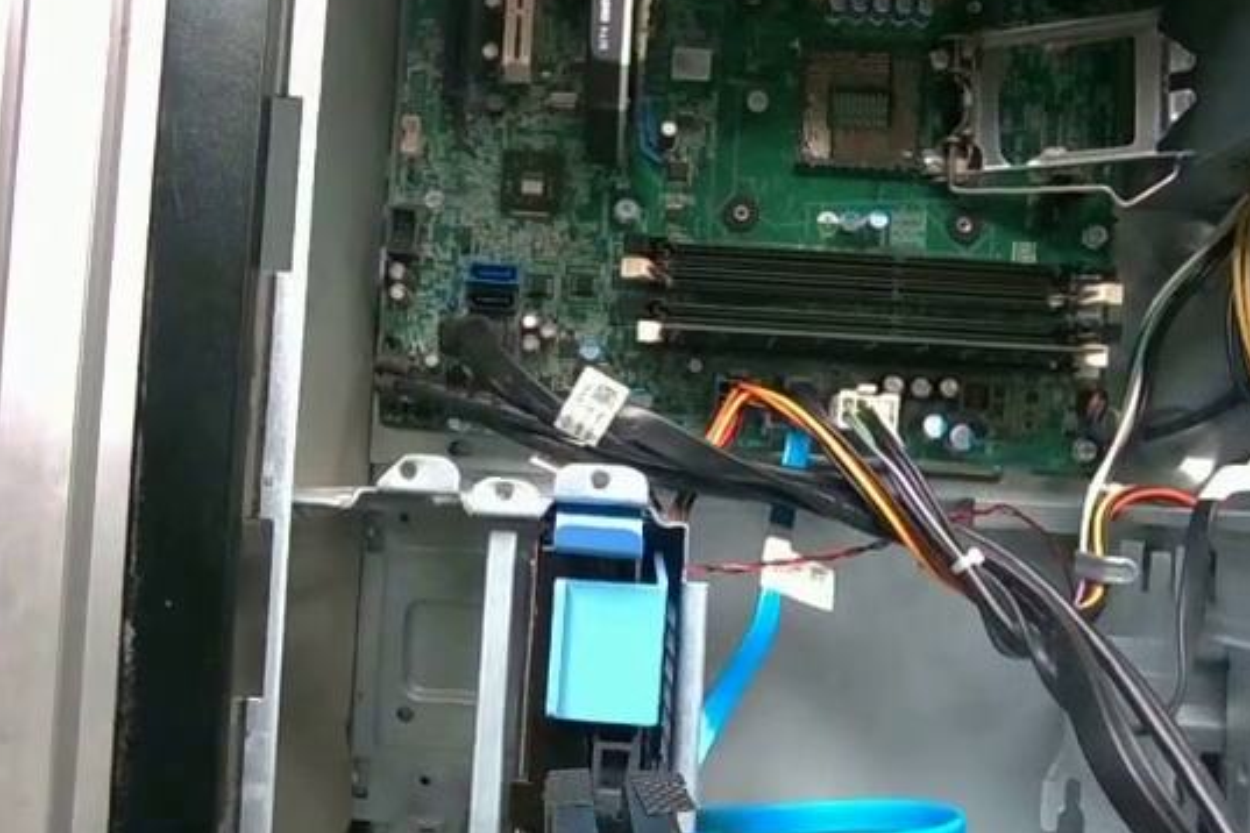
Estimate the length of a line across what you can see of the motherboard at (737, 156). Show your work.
Physical span ≈ 23.9 cm
Edges: (395, 128), (1131, 189)
Span in the image = √((1131 - 395)² + (189 - 128)²) = 739 px
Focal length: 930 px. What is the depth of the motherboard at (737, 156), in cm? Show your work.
Depth = focal length × physical span / span in the image = 930 × 23.9 / 739 = 30.1 cm
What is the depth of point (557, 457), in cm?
25.8
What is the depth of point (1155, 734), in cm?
22.1
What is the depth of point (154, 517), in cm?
15.9
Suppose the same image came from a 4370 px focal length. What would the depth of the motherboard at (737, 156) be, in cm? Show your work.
Depth = focal length × physical span / span in the image = 4370 × 23.9 / 739 = 141.3 cm
